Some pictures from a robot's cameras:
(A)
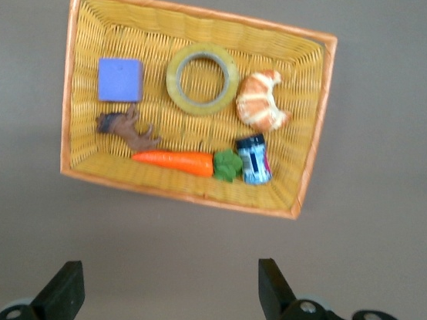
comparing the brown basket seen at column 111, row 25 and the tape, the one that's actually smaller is the tape.
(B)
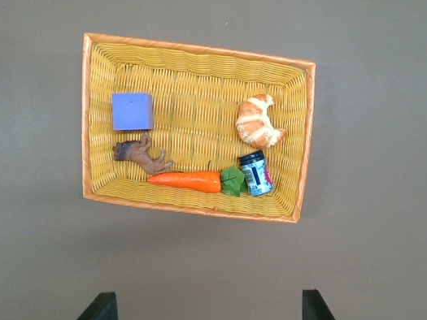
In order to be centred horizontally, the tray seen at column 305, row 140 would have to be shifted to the left.
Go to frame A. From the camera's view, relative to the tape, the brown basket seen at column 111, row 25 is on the left.
